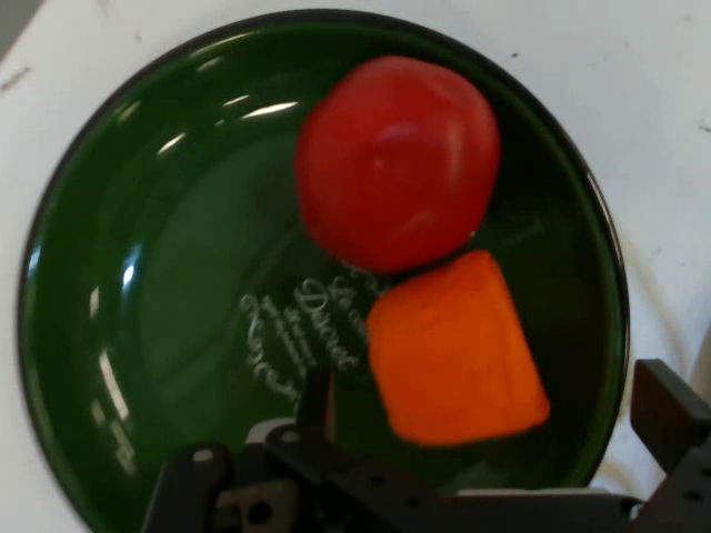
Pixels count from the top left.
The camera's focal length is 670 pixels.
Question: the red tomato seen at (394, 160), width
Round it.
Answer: Approx. 6cm

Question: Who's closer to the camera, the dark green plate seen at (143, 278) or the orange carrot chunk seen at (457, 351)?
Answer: The orange carrot chunk

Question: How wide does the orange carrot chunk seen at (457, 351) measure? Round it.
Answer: Approx. 5cm

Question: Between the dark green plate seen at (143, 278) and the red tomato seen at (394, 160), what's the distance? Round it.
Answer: Approx. 13cm

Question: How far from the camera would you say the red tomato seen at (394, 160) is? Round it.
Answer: Approx. 20cm

